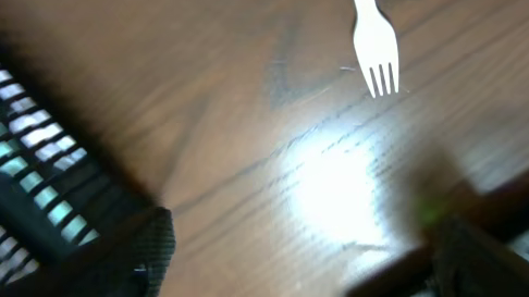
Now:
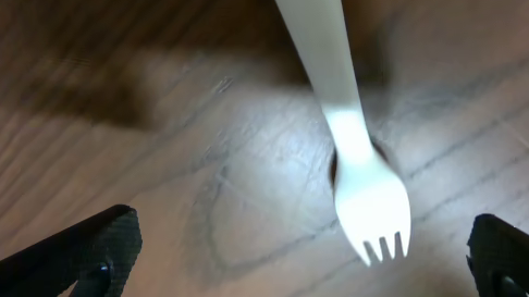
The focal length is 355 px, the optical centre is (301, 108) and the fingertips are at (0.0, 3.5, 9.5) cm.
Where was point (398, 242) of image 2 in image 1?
[390, 70]
